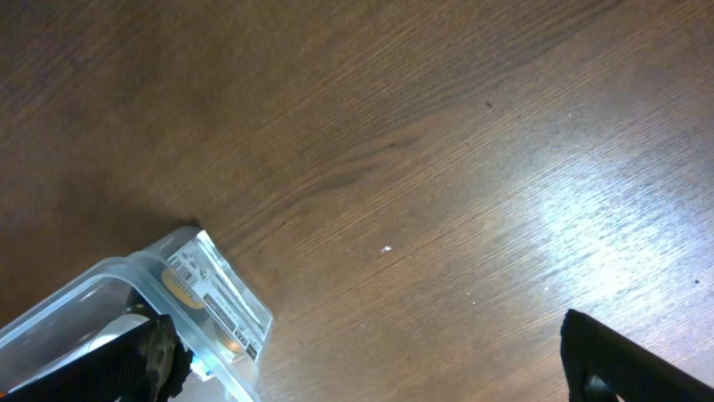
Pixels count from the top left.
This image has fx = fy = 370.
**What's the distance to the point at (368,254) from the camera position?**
29.8 centimeters

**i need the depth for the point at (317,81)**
26.3 centimeters

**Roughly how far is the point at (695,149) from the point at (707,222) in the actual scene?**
6.0 centimeters

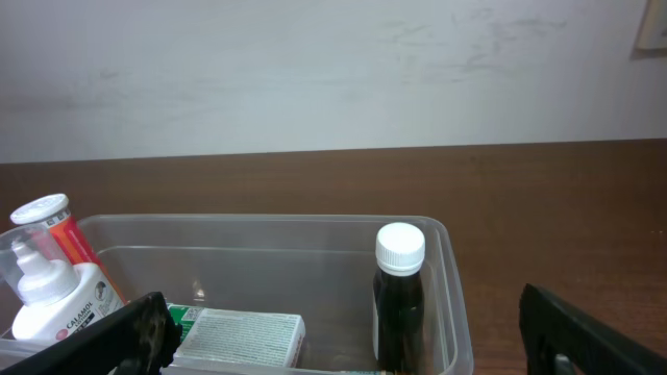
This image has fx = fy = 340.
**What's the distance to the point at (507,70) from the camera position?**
55.0 centimeters

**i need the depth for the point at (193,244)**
30.7 centimeters

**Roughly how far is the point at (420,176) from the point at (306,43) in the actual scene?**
29.7 centimeters

